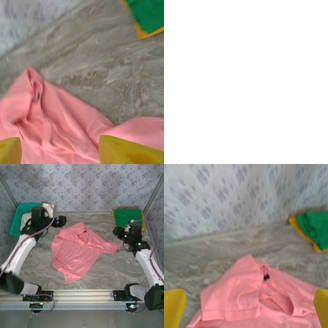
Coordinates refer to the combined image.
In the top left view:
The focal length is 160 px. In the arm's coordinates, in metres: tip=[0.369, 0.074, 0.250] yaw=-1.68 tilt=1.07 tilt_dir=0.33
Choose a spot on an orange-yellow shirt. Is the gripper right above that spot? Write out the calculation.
Orange-yellow shirt: pixel (141, 32)
Going straight down, the gripper lands at: (148, 155)
Error right in the image ≈ 0.044 m, ignoring height (the point only appears left of the landing spot because of the viewpoint)
Error up in the image ≈ 0.214 m
Image right, in the arm's axes = (cos(yaw), sin(yaw)) = (cos(-1.68), sin(-1.68)) = (-0.109, -0.994)
Image up, in the arm's axes = (-sin(yaw), cos(yaw)) = (0.994, -0.109)
Move = error right * image right + error up * image up = 0.044 * (-0.109, -0.994) + 0.214 * (0.994, -0.109) = (0.208, -0.067) m
Target = tip + move = (0.369, 0.074) + (0.208, -0.067) = (0.577, 0.007) m
Distance to move = sqrt(0.208^2 + (-0.067)^2) = 0.219 m
Lined up (within 0.02 m)? 0.219 >= 0.02, so no
